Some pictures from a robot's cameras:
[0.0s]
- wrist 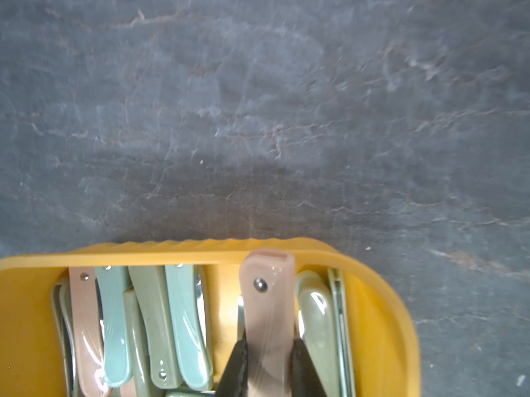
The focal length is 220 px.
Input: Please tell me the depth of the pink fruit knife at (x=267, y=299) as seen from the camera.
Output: 8.3 cm or so.
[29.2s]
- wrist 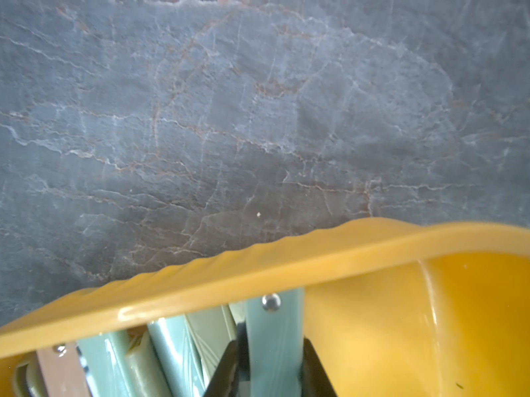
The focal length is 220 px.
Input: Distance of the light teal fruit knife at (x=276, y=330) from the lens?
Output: Somewhere near 7.6 cm.
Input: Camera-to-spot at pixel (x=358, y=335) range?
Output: Around 11.9 cm.
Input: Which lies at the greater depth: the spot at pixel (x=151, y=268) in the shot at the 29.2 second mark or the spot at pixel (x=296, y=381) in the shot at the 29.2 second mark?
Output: That would be the spot at pixel (x=151, y=268) in the shot at the 29.2 second mark.
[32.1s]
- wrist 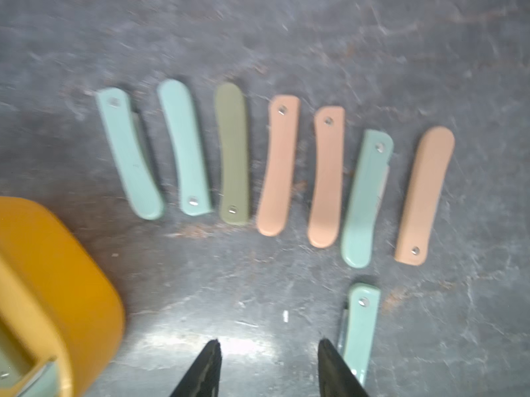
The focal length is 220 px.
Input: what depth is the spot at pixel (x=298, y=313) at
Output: I'd say 17.8 cm.
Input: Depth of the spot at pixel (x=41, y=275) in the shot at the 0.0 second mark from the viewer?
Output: It's roughly 15.7 cm from the lens.
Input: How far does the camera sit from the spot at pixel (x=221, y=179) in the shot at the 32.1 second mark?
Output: Roughly 18.0 cm from the viewpoint.
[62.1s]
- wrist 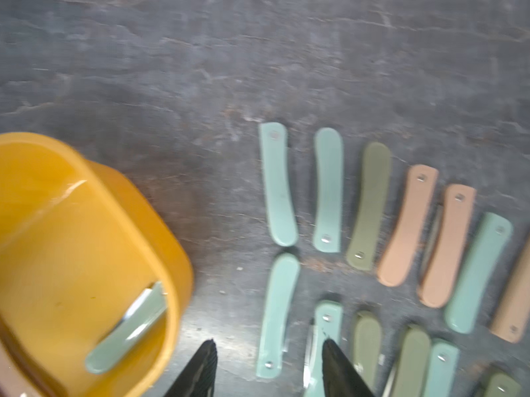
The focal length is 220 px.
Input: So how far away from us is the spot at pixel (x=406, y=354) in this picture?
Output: Depth: 18.8 cm.
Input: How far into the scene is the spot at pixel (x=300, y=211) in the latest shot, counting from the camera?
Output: I'd say 19.8 cm.
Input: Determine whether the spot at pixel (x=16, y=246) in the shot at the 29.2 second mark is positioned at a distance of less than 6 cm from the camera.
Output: nope
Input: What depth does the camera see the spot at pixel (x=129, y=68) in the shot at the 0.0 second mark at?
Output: 16.8 cm, roughly.
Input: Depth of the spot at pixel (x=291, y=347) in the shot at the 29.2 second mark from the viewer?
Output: I'd say 7.6 cm.
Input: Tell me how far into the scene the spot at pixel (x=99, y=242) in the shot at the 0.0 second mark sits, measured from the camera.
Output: Estimated at 18.5 cm.
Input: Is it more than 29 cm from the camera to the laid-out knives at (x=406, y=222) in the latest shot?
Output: nope
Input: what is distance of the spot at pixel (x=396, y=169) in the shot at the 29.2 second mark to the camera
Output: 11.2 cm.
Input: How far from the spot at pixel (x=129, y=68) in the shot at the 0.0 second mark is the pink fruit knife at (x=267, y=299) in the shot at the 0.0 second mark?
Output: My estimate is 18.2 cm.
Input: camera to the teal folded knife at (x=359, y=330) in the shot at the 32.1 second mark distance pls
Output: It's about 16.9 cm away.
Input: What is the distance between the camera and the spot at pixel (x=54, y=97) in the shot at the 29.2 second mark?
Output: Depth: 11.9 cm.
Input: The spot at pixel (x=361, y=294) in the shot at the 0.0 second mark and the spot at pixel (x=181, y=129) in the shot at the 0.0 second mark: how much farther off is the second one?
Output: That's about 3.0 cm.
